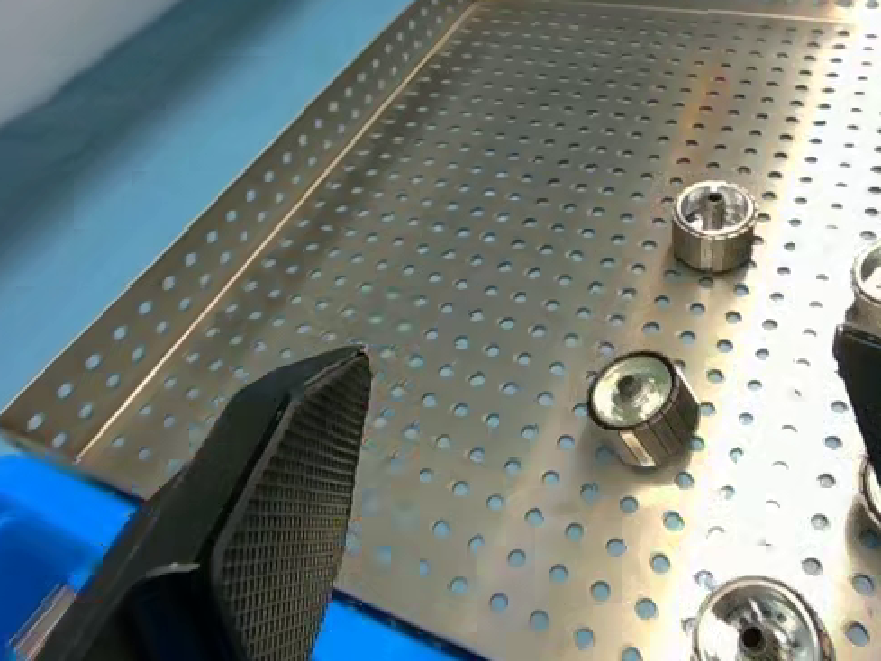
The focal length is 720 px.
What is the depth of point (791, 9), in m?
0.467
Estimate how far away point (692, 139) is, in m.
0.398
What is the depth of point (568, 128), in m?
0.415
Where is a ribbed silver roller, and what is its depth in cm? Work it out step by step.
Location: (640, 400)
Edges: (612, 362), (678, 454)
Apparent span = sqrt((678 - 612)**2 + (454 - 362)**2) = 113 px
Physical span ~ 4.2 cm
Depth = focal length * physical span / apparent span = 720 * 4.2 / 113 = 26.8 cm
